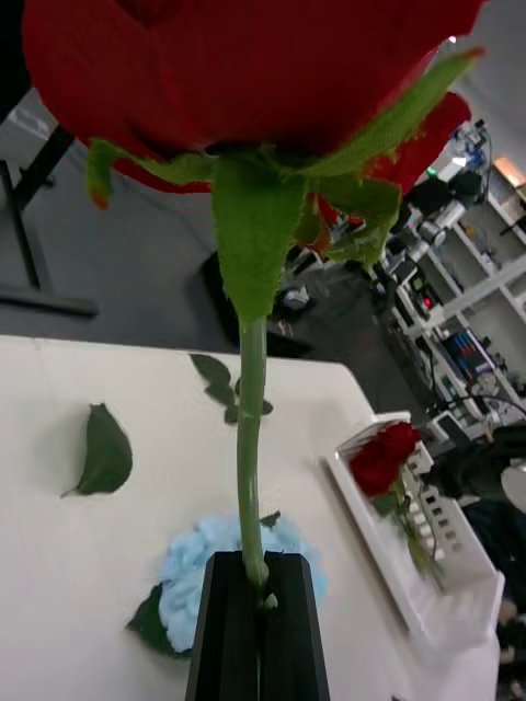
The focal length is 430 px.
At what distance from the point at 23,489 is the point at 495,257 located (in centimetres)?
594.2

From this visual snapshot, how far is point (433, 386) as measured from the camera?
14.593 feet

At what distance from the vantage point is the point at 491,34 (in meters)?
4.394

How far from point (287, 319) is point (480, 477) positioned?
2094 mm

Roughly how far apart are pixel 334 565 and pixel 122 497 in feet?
1.197

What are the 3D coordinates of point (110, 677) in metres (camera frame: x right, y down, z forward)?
(-0.116, 0.253, 0.328)

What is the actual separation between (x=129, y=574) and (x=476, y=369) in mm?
3011

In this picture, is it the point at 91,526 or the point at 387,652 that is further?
the point at 387,652

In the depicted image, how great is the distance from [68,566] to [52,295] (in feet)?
4.635

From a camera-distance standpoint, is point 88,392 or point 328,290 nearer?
point 88,392

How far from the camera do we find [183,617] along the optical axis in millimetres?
368

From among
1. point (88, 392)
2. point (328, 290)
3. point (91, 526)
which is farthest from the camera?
point (328, 290)

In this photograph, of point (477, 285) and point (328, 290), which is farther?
point (477, 285)

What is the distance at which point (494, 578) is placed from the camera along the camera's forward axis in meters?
0.791

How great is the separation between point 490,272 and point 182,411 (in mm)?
5626

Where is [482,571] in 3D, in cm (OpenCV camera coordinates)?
(42.7, 42.5, 81.9)

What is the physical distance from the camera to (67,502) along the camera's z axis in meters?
0.379

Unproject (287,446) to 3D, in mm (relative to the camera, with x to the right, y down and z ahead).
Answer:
(45, 160, 718)

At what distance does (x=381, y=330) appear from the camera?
194.53 inches

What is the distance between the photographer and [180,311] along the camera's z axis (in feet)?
7.133

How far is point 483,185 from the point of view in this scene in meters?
2.010

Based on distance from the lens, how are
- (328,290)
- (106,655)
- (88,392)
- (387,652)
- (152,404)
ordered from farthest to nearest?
(328,290) > (387,652) > (152,404) > (88,392) > (106,655)

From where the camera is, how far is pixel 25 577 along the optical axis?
1.058ft
